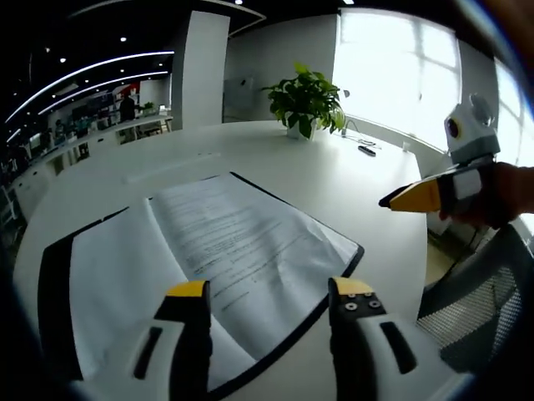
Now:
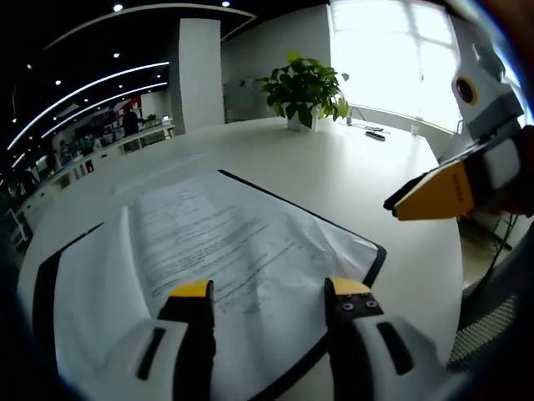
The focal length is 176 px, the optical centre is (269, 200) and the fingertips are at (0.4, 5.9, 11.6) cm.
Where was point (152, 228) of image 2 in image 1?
[182, 220]
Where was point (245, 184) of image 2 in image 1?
[255, 187]
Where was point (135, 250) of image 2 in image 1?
[169, 238]
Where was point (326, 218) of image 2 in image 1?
[322, 221]
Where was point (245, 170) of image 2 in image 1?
[254, 174]
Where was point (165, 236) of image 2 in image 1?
[197, 227]
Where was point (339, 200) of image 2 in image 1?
[330, 205]
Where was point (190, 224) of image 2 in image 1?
[217, 218]
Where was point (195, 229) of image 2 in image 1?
[222, 222]
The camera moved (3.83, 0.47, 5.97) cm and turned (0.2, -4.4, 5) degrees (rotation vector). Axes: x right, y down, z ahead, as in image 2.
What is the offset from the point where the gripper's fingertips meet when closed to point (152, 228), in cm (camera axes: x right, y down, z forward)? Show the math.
In image 1: (182, 220)
Lens distortion: too large to triangulate
Depth ~ 17.6 cm
Right of the camera ~ -14.0 cm
Down from the camera ~ 3.4 cm
Offset = (right, down, depth) - fingertips = (-14.0, 3.4, 17.6) - (0.4, 5.9, 11.6) = (-14.4, -2.5, 6.0) cm
Between the fingers? no
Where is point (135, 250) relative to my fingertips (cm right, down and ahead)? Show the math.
In image 1: (169, 238)
Lens distortion: too large to triangulate
Depth ~ 14.5 cm
Right of the camera ~ -14.5 cm
Down from the camera ~ 5.5 cm
Offset = (right, down, depth) - fingertips = (-14.5, 5.5, 14.5) - (0.4, 5.9, 11.6) = (-14.9, -0.4, 2.9) cm
Between the fingers? no
